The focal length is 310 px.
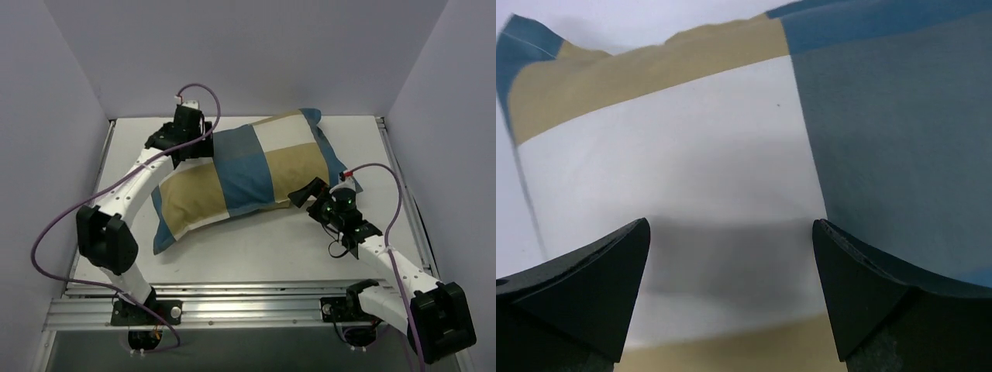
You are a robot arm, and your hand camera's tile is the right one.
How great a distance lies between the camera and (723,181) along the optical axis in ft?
0.513

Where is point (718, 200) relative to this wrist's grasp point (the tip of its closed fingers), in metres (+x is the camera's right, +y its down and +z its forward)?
(-0.007, -0.011, 0.006)

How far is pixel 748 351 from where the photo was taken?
0.154 m

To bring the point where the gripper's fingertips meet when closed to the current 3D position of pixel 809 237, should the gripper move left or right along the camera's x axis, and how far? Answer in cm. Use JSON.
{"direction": "right", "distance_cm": 3.9}

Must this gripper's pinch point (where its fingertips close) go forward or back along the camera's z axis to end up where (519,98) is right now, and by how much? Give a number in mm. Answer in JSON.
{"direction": "forward", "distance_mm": 36}

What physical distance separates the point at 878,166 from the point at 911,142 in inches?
0.79

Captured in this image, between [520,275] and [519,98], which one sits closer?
[520,275]

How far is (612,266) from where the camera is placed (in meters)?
0.107

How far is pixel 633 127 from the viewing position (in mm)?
165

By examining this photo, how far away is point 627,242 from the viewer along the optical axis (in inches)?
4.74

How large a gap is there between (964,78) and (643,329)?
0.679ft

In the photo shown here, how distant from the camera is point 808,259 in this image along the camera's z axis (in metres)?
0.152

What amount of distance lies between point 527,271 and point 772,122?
4.72 inches

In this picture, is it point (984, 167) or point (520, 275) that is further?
point (984, 167)

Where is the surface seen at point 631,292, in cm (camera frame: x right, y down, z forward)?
(-4.5, 4.2, 12.4)

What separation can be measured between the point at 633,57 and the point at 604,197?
0.083 metres

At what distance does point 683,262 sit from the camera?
0.156 meters

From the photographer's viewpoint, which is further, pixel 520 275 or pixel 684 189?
pixel 684 189

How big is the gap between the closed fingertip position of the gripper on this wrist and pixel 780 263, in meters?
0.032

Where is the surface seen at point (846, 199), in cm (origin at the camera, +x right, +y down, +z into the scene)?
(5.2, 0.5, 15.0)

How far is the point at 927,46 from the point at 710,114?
0.117 meters

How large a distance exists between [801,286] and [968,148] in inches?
4.14

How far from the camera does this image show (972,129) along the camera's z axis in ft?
0.479

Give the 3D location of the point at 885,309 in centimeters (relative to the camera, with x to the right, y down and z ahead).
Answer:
(3.5, 3.0, 7.4)

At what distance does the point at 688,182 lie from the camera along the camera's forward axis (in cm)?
15.8
